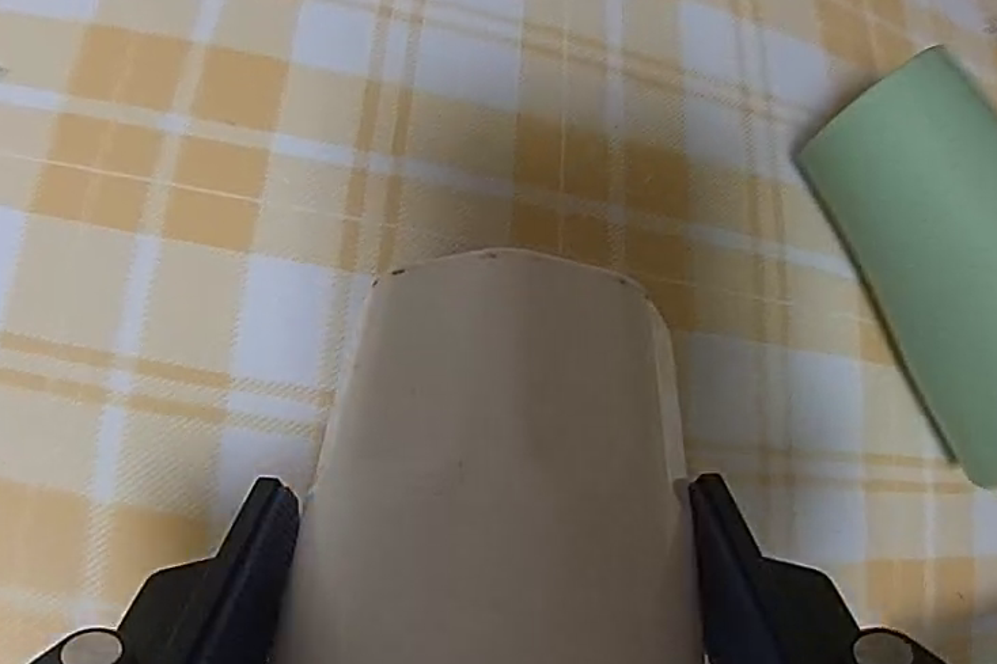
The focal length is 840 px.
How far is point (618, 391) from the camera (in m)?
0.105
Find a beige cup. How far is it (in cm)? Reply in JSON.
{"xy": [493, 602], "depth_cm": 8.4}
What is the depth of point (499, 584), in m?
0.085
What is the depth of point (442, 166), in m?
0.189
